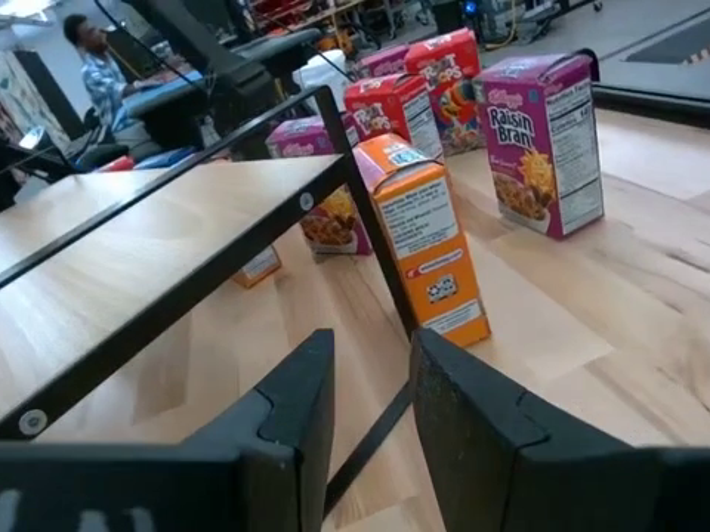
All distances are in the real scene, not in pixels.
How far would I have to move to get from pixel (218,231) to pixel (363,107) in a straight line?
0.299 m
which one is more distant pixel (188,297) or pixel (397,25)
Pixel (397,25)
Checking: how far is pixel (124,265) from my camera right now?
0.206 m
